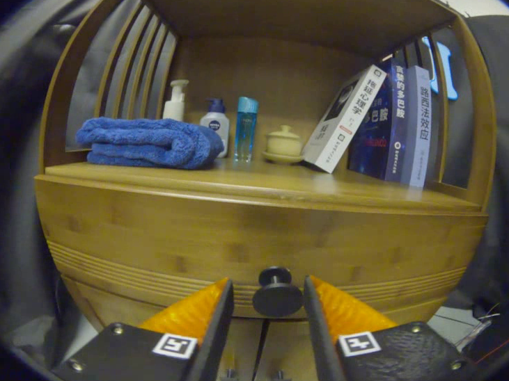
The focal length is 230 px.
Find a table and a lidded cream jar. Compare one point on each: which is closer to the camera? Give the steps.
Table: pixel (273, 186), depth ≈ 18.2 cm
Lidded cream jar: pixel (283, 143), depth ≈ 41.2 cm
Depths: 18.2 < 41.2
Closer: table
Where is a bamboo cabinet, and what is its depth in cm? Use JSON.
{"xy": [266, 227], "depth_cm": 17.3}
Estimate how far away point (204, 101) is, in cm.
48.5
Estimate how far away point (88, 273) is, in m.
0.171
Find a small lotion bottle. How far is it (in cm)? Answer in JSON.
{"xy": [216, 122], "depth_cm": 43.2}
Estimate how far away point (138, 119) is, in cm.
22.7
